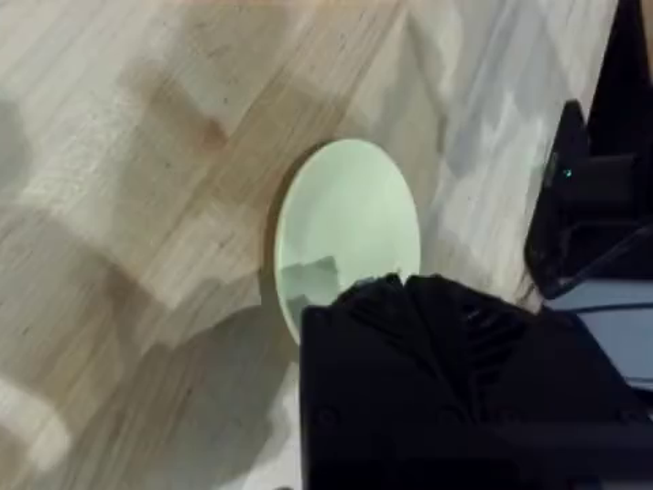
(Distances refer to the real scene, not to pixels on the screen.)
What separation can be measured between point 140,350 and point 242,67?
0.119m

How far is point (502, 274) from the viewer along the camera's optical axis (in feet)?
1.343

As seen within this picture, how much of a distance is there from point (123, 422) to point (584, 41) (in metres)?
0.616

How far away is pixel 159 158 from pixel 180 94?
26 mm

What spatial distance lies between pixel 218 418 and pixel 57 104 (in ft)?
0.417

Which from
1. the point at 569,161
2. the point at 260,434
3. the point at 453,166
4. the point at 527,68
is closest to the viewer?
the point at 260,434

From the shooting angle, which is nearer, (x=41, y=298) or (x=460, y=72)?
(x=41, y=298)

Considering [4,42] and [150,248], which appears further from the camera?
[150,248]

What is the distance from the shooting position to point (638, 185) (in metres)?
0.431

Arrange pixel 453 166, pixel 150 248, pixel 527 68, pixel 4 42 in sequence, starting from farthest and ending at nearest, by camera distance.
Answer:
pixel 527 68 > pixel 453 166 > pixel 150 248 > pixel 4 42

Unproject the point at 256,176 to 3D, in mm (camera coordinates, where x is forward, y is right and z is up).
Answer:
(208, -30, 29)

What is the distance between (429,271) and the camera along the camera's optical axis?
1.048ft

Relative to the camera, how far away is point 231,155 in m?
0.198

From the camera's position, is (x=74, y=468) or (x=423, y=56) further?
(x=423, y=56)

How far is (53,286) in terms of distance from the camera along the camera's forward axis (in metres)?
0.145

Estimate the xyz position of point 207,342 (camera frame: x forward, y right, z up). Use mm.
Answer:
(188, -46, -38)

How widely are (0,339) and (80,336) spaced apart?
2.3 cm

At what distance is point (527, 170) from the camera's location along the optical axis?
0.449 meters

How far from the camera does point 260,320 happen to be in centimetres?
21.0

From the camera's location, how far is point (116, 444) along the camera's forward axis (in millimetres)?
160

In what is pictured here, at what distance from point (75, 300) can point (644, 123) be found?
85.41 inches

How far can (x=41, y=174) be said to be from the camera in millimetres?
143

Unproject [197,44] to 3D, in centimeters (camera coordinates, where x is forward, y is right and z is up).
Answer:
(18.6, -4.9, 7.6)
